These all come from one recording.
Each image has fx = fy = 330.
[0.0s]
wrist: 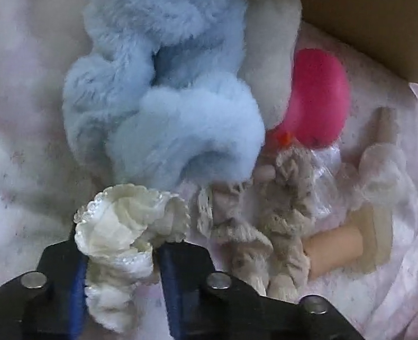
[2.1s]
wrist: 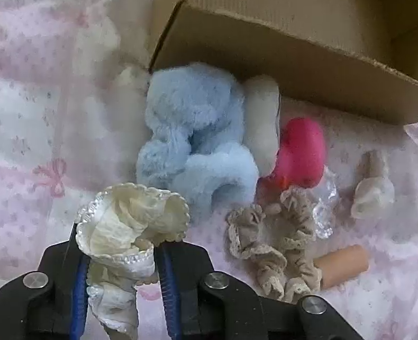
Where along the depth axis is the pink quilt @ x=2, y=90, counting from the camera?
17.3 cm
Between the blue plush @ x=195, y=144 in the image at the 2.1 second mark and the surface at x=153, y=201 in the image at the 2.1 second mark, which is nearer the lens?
the surface at x=153, y=201 in the image at the 2.1 second mark
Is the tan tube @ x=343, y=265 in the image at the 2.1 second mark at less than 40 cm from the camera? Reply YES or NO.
YES
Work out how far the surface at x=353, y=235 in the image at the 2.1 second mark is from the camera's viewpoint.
23.7 cm
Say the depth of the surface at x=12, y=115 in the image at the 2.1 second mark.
17.3 cm
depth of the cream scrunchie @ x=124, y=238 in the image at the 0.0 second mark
9.2 cm
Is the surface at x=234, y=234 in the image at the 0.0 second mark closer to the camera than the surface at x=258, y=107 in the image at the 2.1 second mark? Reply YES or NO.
YES
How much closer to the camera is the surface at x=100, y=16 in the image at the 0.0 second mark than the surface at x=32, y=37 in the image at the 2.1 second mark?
9.4 cm
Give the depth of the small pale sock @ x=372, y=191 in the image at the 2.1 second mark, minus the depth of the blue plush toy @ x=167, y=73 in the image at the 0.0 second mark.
12.0 cm
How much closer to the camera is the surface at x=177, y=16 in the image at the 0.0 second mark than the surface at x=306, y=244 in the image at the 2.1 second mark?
10.8 cm
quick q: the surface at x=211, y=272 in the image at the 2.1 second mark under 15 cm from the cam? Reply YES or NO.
YES
